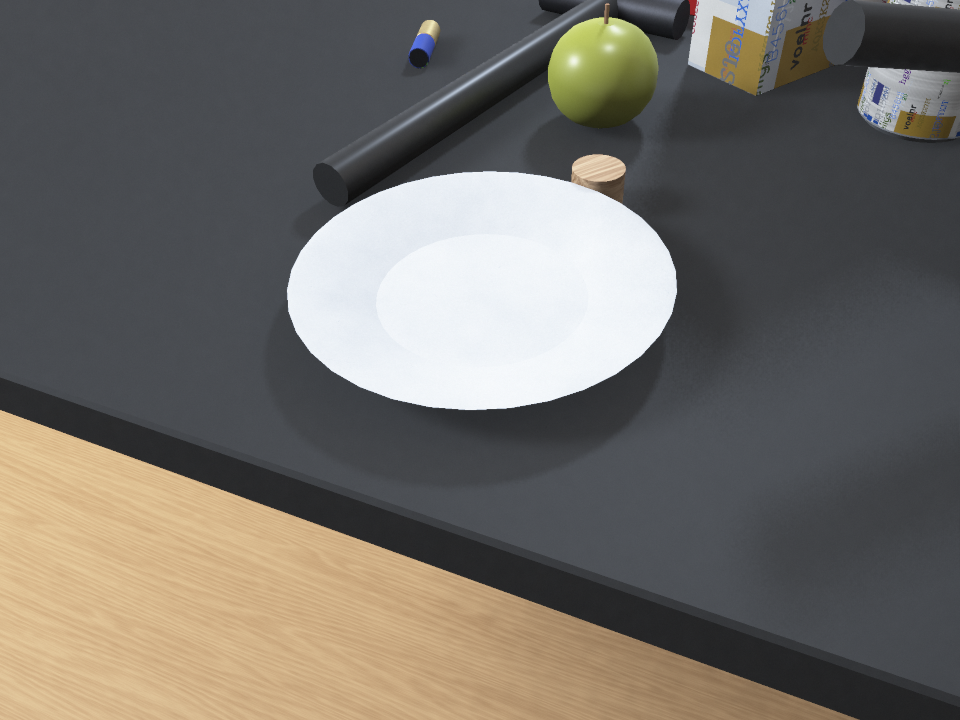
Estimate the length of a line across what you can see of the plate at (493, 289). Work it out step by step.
Physical size ≈ 16.5 cm
Endpoints: (288, 300), (675, 280)
Size in pixels = √((675 - 288)² + (300 - 280)²) = 388 px
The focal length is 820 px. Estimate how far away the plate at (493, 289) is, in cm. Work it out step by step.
Depth = focal length × physical size / size in pixels = 820 × 16.5 / 388 = 34.9 cm
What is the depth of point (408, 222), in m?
0.404
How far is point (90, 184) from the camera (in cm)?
46.2
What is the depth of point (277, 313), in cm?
37.2
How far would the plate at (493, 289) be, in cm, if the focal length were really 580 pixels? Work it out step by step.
Depth = focal length × physical size / size in pixels = 580 × 16.5 / 388 = 24.7 cm
